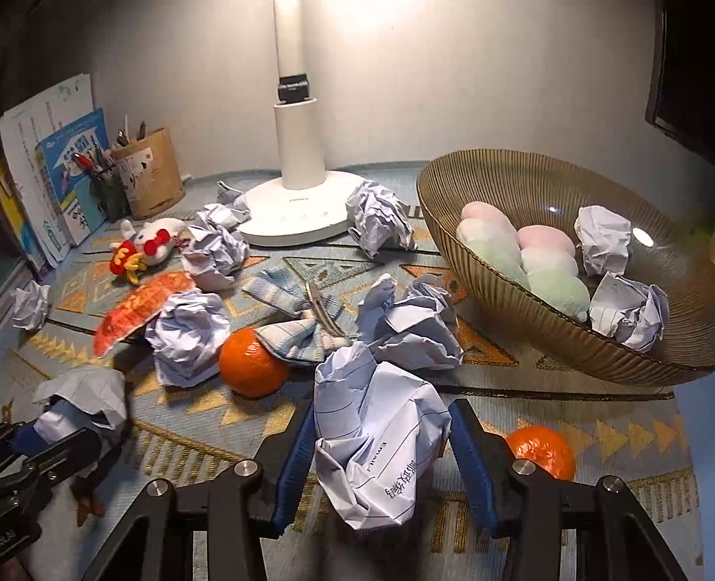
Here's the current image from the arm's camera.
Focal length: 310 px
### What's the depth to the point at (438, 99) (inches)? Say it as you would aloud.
twelve inches

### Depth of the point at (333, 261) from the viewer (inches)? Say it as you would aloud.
ten inches

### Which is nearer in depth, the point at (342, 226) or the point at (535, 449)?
the point at (535, 449)

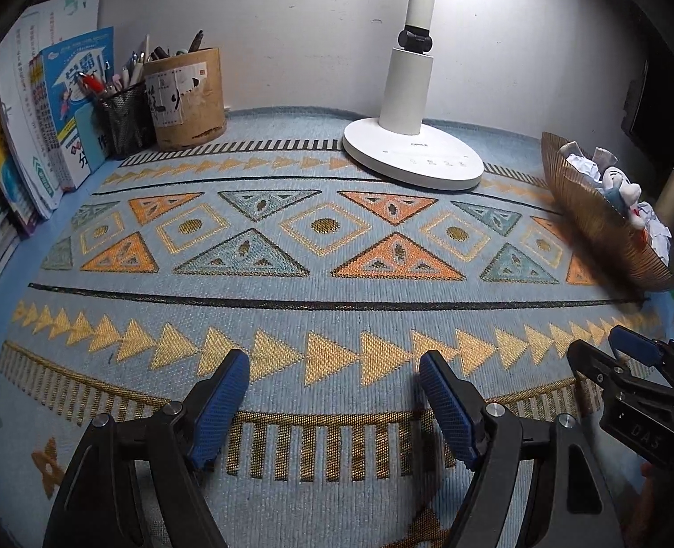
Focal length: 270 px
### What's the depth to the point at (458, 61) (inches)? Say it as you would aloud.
ten inches

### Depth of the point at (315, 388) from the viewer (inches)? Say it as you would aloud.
five inches

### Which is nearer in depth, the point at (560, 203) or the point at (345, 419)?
the point at (345, 419)

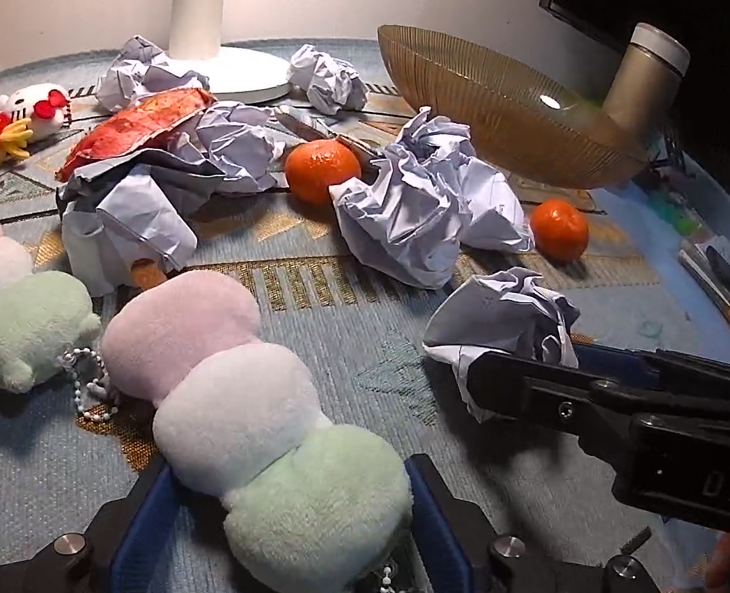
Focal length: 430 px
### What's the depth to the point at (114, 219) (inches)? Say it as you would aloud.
five inches

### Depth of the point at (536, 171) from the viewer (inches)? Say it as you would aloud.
twelve inches

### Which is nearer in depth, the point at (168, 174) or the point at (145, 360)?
the point at (145, 360)

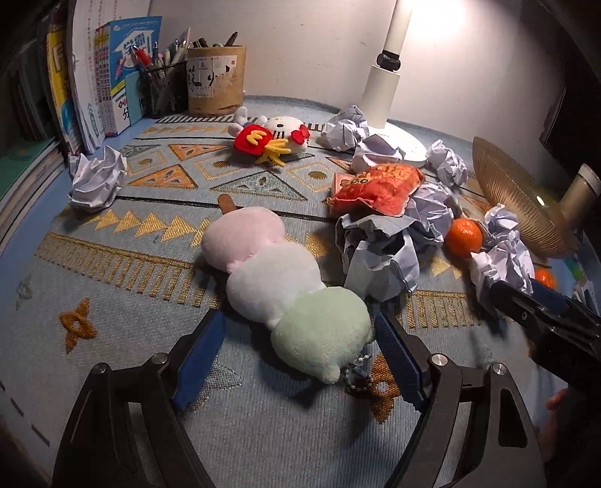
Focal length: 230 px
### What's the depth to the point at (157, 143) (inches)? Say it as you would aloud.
ten inches

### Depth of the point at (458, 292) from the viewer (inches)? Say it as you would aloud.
six inches

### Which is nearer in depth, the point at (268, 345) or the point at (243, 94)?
the point at (268, 345)

